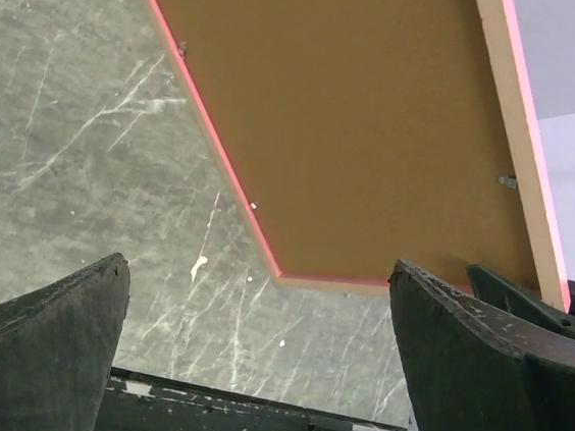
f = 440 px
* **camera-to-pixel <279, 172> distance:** 0.48 metres.
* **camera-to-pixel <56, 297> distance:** 0.10 metres.
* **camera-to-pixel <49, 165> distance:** 0.37 metres.
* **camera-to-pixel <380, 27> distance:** 0.34 metres.
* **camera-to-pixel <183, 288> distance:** 0.47 metres.
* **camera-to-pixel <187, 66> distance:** 0.48 metres.
